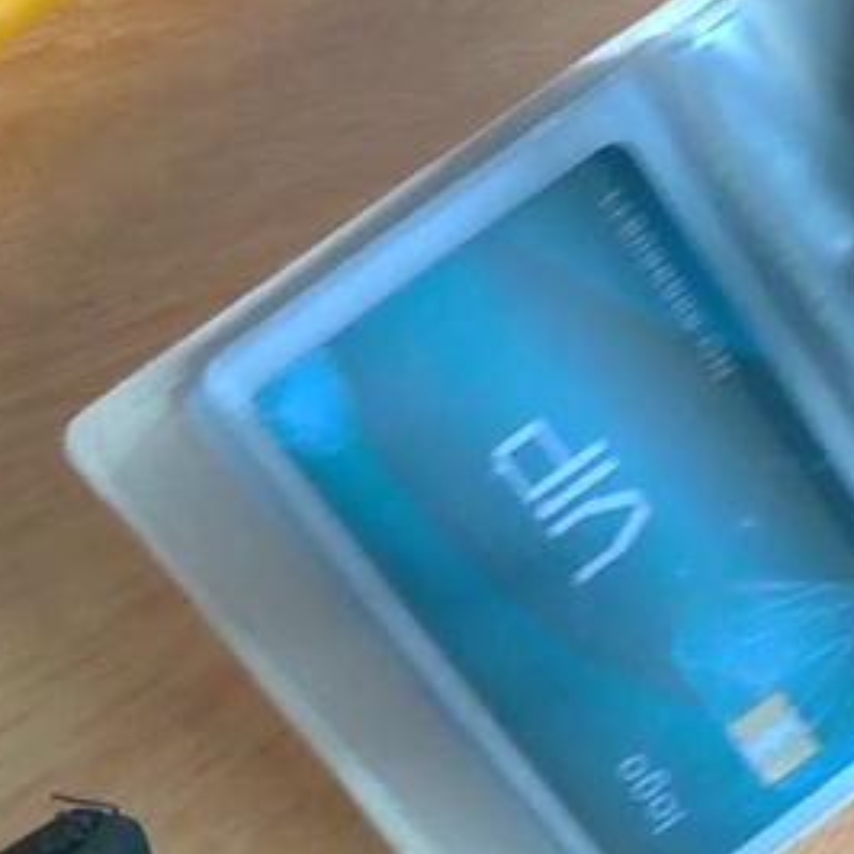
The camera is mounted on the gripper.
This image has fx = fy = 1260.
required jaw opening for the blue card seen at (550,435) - 5.3 centimetres
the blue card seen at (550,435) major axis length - 8.1 centimetres
